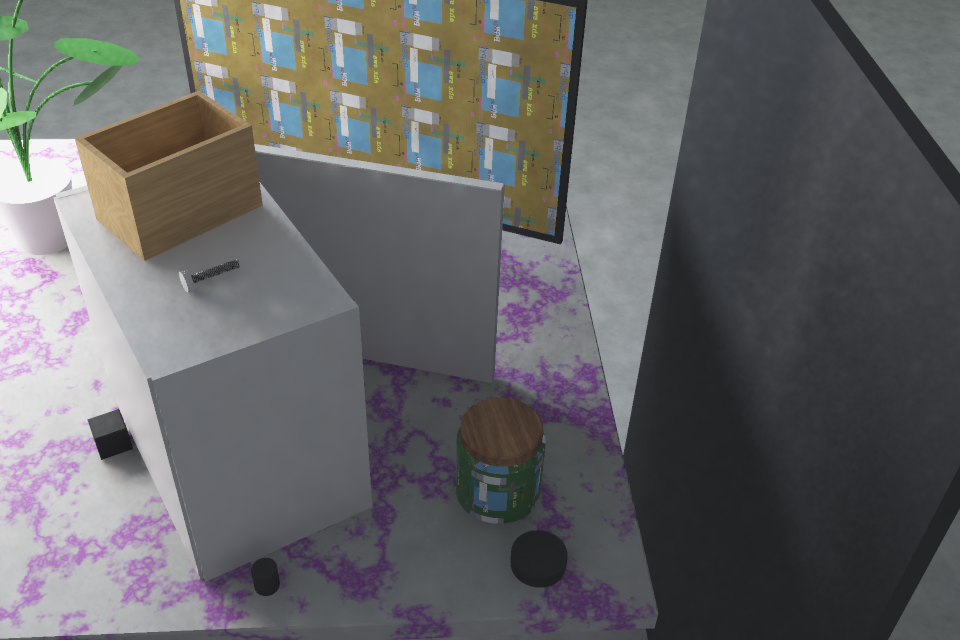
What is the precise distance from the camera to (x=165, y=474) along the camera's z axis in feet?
2.991

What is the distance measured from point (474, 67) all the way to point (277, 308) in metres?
0.421

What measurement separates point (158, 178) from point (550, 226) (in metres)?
0.514

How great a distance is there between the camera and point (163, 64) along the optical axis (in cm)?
358.5

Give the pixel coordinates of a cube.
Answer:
(110, 434)

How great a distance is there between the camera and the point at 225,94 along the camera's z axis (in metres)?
1.279

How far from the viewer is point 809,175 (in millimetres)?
1109

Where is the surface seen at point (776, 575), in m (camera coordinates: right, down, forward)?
(0.362, 0.312, 1.239)

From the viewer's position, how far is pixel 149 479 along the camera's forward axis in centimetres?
105.1

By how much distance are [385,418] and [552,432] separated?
0.185m

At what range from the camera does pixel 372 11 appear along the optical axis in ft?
3.705

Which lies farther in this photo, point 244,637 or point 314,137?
point 314,137

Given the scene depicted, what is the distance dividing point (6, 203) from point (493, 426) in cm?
70.0

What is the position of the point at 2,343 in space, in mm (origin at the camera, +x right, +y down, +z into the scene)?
(-563, 28, 1196)

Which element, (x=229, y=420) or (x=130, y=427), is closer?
(x=229, y=420)

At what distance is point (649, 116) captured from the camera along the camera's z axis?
3410 millimetres

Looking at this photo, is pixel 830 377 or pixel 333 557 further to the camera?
pixel 830 377

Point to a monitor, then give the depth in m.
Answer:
[405, 86], 1.176 m

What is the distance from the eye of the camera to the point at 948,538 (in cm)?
213.6
